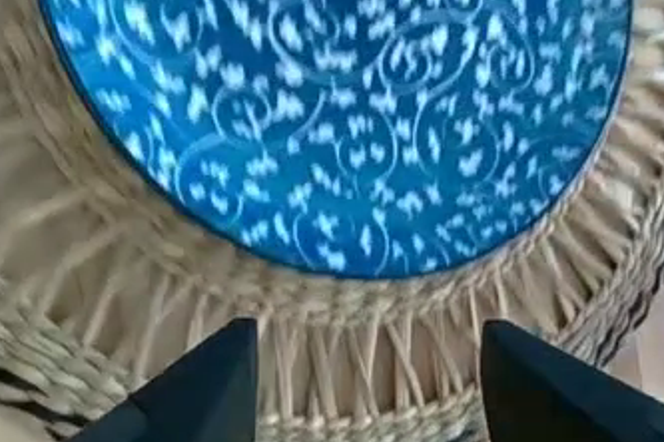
Prompt: How much approach distance remains between the fingertips and the blue-white speckled plate seen at x=324, y=62? (Unit: m)
Response: About 0.124 metres

Prompt: To grab the blue-white speckled plate seen at x=324, y=62, do I steer left or right?
Response: Left

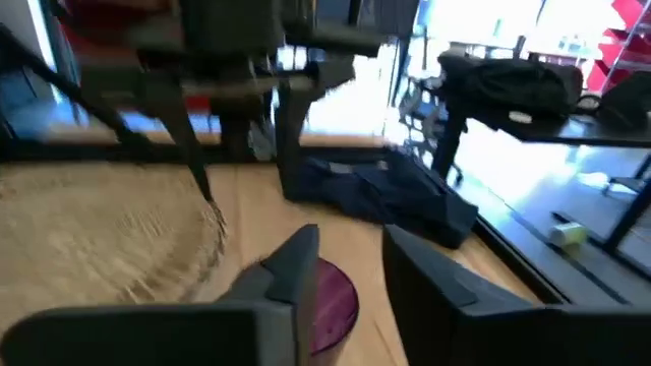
Prompt: How much approach distance remains between the fingertips and the cup seen at x=331, y=299? (Unit: m)
Response: About 0.086 metres

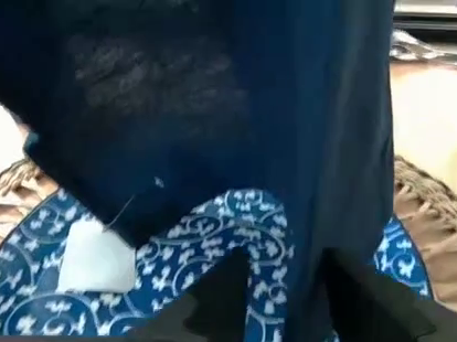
Prompt: How much approach distance remains between the fingertips and the small white tag seen at x=97, y=259? (Unit: m)
Response: About 0.072 metres

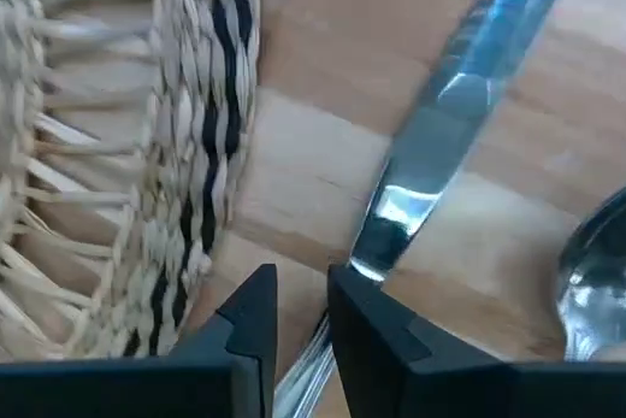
Prompt: How much approach distance remains between the fingertips and the knife seen at x=437, y=131? (Unit: m)
Response: About 0.011 metres

